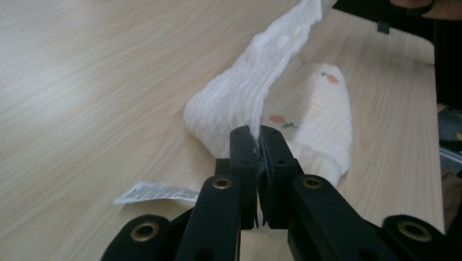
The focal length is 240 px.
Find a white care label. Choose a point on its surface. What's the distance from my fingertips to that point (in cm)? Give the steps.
Where the fingertips would meet: at (252, 144), depth ≈ 11.2 cm
White care label: at (146, 191), depth ≈ 17.6 cm
Forward = object depth − fingertip depth = 17.6 − 11.2 = 6.4 cm
Right of the fingertips ≈ -7.3 cm
Down from the fingertips ≈ 4.0 cm
Distance = √(forward² + right² + down²) = √(6.4² + (-7.3)² + 4.0²) = 10.5 cm
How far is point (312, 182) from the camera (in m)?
0.073
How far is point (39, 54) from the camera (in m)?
0.267
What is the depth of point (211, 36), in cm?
34.1
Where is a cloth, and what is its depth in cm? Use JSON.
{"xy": [227, 107], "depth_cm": 16.4}
